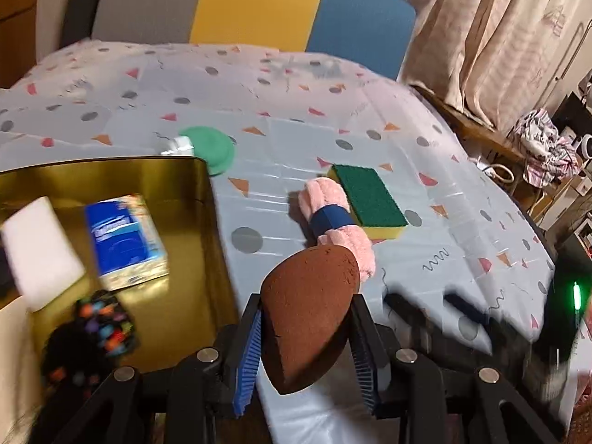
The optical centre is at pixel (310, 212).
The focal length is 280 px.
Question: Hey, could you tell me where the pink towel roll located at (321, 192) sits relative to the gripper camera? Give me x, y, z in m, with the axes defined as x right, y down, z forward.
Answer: [0.015, -0.034, 0.288]

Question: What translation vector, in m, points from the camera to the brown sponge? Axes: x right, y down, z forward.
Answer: [0.001, 0.026, 0.111]

